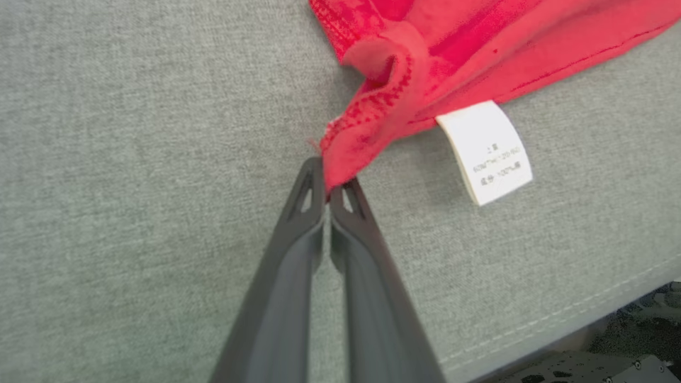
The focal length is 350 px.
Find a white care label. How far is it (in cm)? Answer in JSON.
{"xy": [485, 141], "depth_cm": 11.2}
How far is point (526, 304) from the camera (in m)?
0.134
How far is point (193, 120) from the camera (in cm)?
11.6
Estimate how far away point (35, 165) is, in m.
0.103
